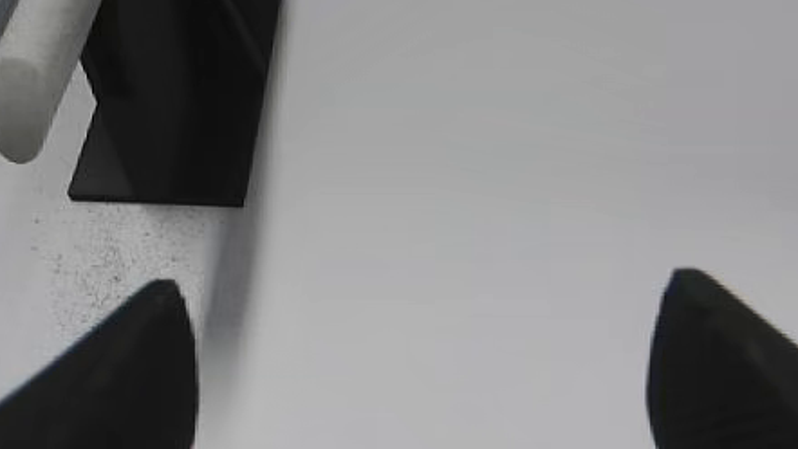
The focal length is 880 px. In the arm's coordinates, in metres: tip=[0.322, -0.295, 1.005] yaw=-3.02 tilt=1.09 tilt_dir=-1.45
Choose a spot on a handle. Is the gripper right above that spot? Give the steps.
Handle: at (40, 49)
Where the gripper would land: below the picture
Error right in the picture ≈ -0.112 m
Error up in the picture ≈ 0.135 m
Picture right, in the arm's axes = (cos(yaw), sin(yaw)) = (cos(-3.02), sin(-3.02)) = (-0.993, -0.121)
Picture up, in the arm's axes = (-sin(yaw), cos(yaw)) = (0.121, -0.993)
Move = error right * picture right + error up * picture up = -0.112 * (-0.993, -0.121) + 0.135 * (0.121, -0.993) = (0.128, -0.121) m
Target = tip + move = (0.322, -0.295) + (0.128, -0.121) = (0.450, -0.416) m
Length of the move = sqrt(0.128^2 + (-0.121)^2) = 0.176 m
Lined up (within 0.02 m)? 0.176 >= 0.02, so no
